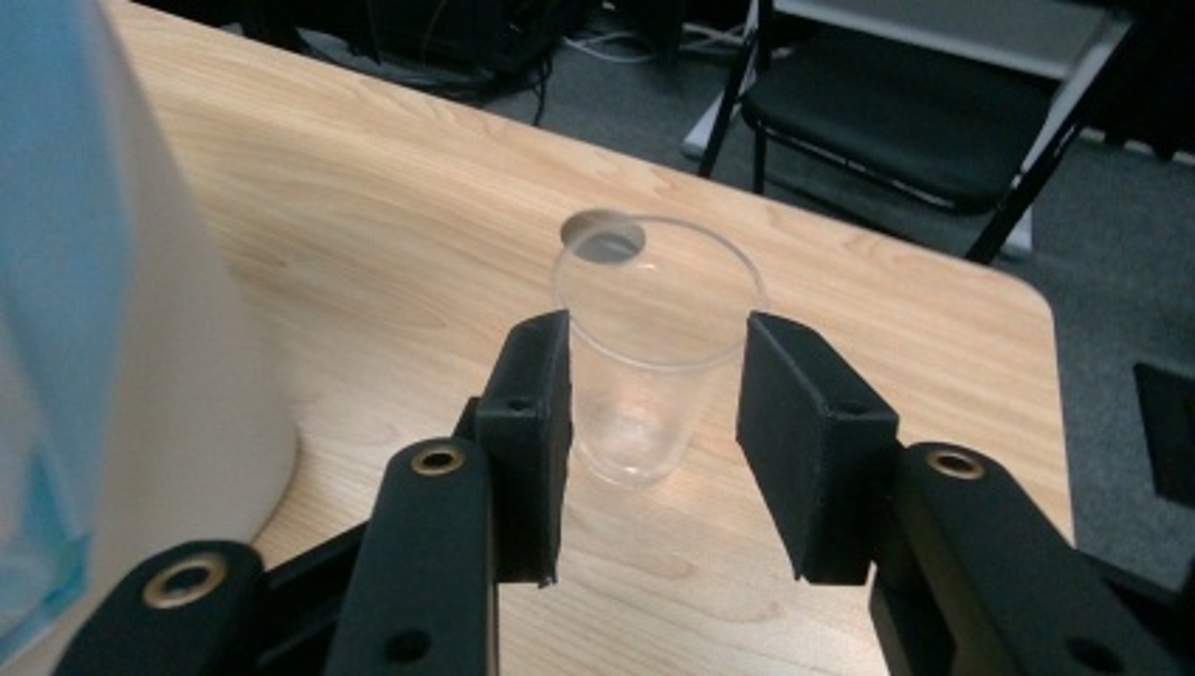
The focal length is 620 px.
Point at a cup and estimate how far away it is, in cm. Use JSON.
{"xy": [641, 423], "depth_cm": 20.7}
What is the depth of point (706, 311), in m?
0.220
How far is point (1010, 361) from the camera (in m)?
0.316
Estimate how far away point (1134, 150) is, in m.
1.689
